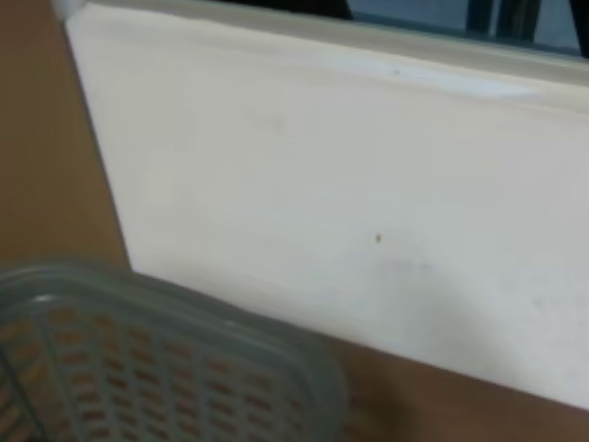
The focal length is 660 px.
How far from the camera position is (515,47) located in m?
0.560

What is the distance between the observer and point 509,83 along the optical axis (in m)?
0.541

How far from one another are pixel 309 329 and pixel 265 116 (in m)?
0.299

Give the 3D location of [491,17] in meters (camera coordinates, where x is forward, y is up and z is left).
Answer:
(0.555, 0.176, -0.170)

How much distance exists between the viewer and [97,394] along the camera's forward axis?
571 millimetres

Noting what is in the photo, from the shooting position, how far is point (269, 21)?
2.112 feet

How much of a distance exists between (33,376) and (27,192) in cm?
24.1

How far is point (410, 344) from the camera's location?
77.3 centimetres

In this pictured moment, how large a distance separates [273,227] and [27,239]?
0.260 meters

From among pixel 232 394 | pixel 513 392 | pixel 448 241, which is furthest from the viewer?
pixel 513 392

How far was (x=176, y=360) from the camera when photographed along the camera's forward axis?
1.626 feet

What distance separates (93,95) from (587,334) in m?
0.596

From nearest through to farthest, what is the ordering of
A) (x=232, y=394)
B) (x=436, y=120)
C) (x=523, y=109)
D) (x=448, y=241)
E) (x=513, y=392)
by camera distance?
(x=232, y=394) < (x=523, y=109) < (x=436, y=120) < (x=448, y=241) < (x=513, y=392)

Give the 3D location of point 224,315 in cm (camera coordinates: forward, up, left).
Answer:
(46.4, -6.6, 4.7)

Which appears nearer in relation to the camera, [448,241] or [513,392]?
[448,241]

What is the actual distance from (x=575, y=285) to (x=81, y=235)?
0.559m

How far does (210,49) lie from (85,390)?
0.335 metres

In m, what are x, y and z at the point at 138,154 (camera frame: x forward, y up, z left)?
(0.789, 0.076, 0.178)

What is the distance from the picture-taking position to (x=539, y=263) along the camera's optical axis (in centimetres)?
62.6

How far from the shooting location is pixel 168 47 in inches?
26.71

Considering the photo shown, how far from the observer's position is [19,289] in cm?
50.8

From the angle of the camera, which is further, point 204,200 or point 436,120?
point 204,200
